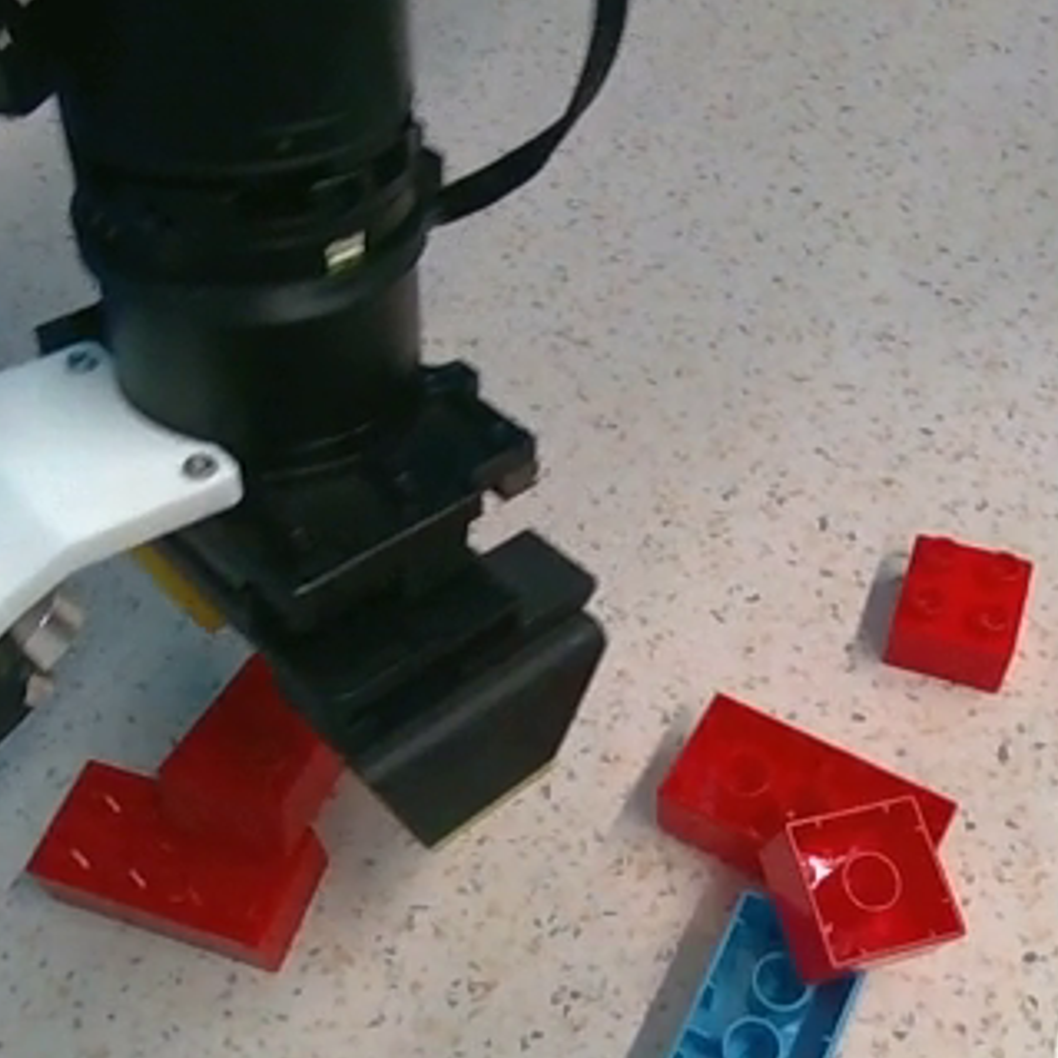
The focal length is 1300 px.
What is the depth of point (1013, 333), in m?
0.415
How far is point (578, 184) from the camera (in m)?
0.465
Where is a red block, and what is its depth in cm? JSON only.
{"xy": [963, 595], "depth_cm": 33.7}
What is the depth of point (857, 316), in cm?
42.2
